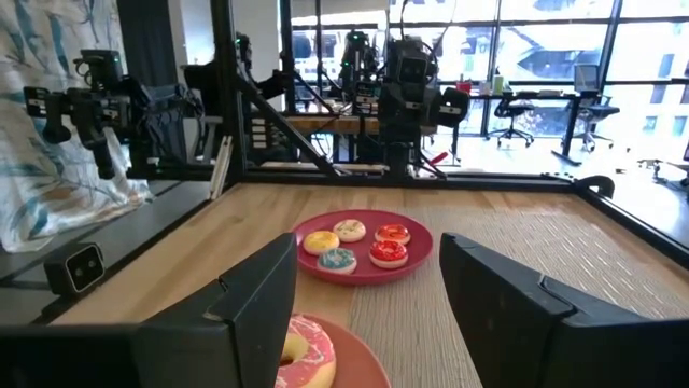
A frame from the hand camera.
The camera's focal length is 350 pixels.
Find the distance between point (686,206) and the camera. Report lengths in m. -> about 2.637 m
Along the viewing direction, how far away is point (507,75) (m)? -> about 4.167 m
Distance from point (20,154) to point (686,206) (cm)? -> about 473.8 cm
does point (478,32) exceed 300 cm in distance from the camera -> yes
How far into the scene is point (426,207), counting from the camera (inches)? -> about 25.4 in
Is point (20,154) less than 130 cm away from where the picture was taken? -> no
